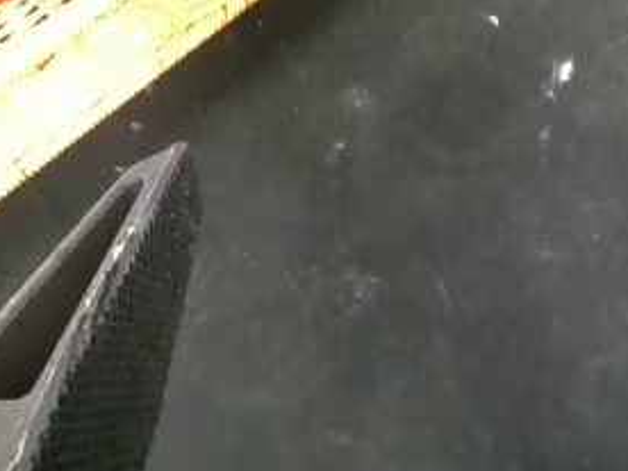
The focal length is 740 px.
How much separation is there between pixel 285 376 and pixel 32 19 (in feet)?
0.54

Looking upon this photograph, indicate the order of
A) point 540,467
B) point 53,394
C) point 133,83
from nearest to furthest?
point 53,394
point 540,467
point 133,83

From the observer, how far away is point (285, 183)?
284 mm

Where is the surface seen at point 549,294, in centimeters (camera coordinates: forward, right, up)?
(27.1, 8.9, -2.2)

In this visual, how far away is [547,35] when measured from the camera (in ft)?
0.93

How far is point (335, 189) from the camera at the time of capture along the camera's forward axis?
0.28 meters

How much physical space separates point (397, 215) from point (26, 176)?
0.460ft

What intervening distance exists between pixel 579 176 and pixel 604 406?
87mm

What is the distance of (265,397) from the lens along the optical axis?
275 millimetres

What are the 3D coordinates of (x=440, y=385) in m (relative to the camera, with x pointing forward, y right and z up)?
(0.270, 0.047, -0.055)

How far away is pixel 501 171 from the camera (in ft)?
0.91

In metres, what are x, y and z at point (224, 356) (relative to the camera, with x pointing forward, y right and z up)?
(0.278, -0.031, -0.043)

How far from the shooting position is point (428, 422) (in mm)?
269

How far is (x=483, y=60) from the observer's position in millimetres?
284

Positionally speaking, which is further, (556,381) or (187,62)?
(187,62)

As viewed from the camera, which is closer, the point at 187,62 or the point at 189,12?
the point at 189,12

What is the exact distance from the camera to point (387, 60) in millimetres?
287

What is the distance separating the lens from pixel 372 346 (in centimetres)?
27.4

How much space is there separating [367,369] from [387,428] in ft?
0.07

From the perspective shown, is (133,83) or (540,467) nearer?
(540,467)

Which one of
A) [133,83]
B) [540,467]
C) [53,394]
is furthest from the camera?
[133,83]

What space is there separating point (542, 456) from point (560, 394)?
2.3cm

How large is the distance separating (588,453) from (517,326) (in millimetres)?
52
